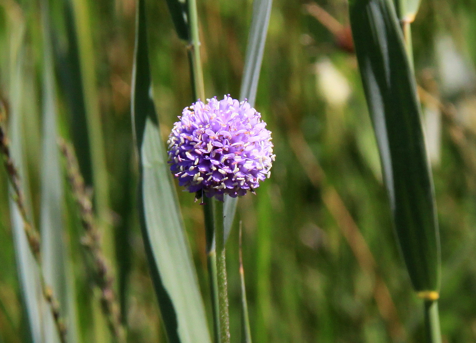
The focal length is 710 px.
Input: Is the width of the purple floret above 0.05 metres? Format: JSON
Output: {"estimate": false}
